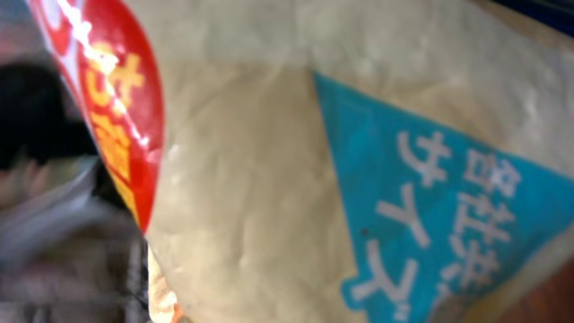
The vector from the surface at <52, 229> to the surface at <30, 134> has a length of 19.8 cm.
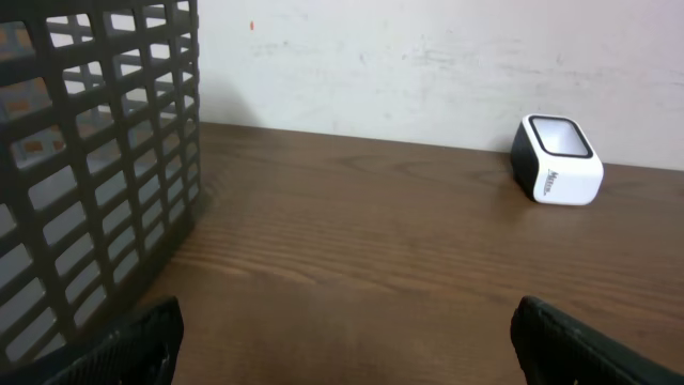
The vector from the surface at <150, 241> to the surface at <578, 194> has a length of 49.7 cm.
